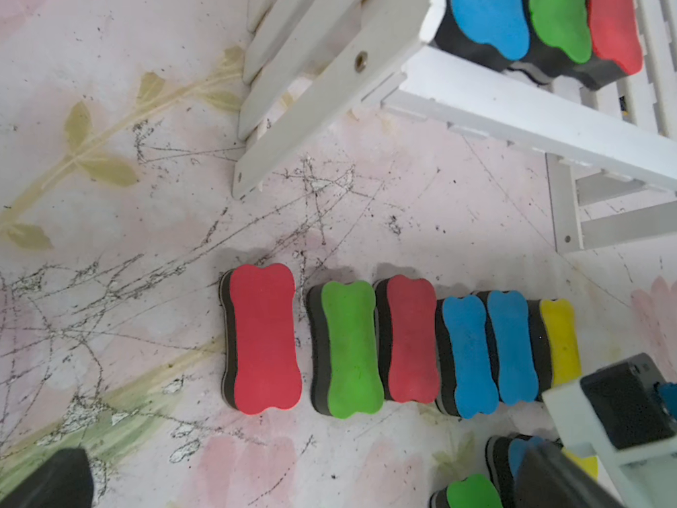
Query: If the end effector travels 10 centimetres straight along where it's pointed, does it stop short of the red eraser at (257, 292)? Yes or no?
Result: Yes
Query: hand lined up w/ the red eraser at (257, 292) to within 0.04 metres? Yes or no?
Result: No
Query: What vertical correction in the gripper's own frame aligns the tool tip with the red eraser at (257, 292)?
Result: Down 5.5 centimetres
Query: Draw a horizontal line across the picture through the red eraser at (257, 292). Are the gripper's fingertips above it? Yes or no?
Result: No
